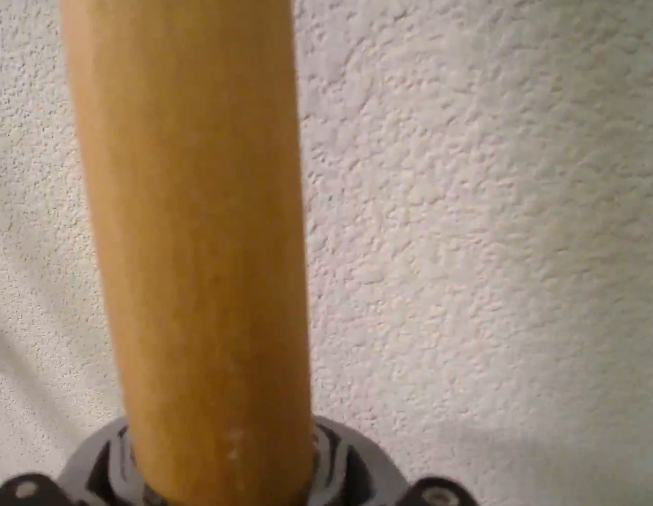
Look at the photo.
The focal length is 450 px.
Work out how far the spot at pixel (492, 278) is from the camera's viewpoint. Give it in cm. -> 14.6 cm.
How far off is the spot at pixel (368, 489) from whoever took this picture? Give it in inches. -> Estimated at 3.4 in.
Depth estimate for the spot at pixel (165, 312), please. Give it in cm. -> About 6.2 cm.
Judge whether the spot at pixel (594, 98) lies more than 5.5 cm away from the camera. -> yep
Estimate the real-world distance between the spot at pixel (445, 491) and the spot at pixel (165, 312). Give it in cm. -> 6.0 cm
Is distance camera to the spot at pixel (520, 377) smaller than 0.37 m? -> yep
